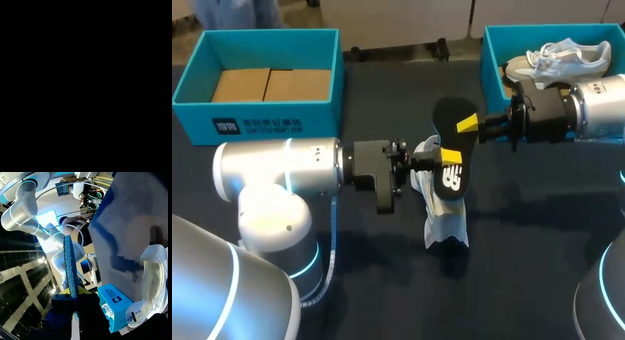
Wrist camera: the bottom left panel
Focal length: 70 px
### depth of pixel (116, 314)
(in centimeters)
I'd estimate 28.1 centimeters.

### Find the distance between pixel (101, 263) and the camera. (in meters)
It's 0.787 meters away.

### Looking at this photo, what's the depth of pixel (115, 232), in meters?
The camera is 0.394 meters from pixel (115, 232).

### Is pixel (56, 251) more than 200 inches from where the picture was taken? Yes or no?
no

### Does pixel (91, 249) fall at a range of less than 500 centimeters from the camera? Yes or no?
yes

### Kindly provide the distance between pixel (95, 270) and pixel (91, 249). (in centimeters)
Close to 77.9 centimeters.

